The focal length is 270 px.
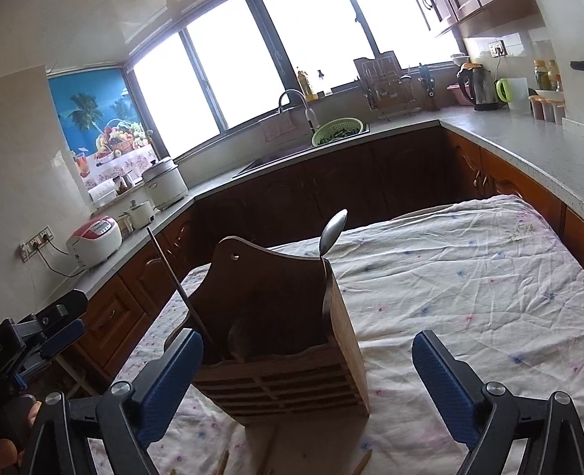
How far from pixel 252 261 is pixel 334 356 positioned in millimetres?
100

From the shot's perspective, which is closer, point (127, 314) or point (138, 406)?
point (138, 406)

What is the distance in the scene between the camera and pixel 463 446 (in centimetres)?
14.3

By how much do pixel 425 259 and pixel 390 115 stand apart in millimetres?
1377

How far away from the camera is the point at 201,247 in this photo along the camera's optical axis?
1599 mm

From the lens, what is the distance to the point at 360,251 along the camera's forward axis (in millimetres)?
468

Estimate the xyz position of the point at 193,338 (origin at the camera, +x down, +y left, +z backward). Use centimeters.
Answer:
(4.2, 4.2, -10.5)

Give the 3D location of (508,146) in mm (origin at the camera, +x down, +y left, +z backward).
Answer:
(-242, -540, -505)

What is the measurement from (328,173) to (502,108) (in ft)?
3.21

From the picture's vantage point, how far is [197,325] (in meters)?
0.24

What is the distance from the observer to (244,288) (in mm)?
231

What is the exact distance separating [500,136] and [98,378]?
1.73 m

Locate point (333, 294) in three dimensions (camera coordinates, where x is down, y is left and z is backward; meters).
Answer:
(0.042, -0.031, -0.198)

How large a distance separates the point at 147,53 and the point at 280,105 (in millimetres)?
1524

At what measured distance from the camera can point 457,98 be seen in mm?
1296

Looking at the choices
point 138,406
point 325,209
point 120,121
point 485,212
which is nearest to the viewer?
point 138,406

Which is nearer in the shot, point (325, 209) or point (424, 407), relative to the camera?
point (424, 407)

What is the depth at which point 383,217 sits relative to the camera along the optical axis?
139.4 centimetres

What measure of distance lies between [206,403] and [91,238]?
1.19m

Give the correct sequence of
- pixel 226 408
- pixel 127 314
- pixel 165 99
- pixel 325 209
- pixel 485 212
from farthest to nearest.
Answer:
pixel 165 99 → pixel 325 209 → pixel 127 314 → pixel 485 212 → pixel 226 408

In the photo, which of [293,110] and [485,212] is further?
[293,110]

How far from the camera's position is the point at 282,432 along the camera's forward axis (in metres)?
0.23

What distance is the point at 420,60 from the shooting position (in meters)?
1.49
